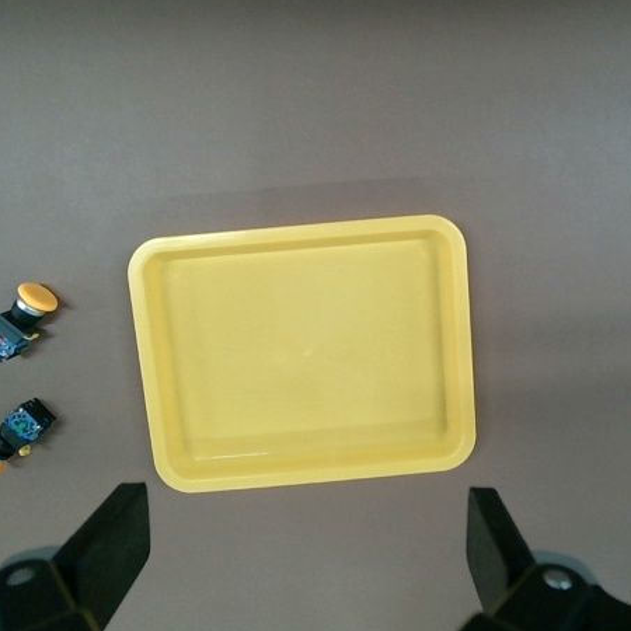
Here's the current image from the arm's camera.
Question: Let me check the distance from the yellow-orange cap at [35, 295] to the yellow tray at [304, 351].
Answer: 0.277 m

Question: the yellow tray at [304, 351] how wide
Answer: 0.334 m

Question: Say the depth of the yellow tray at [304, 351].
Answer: 0.574 m

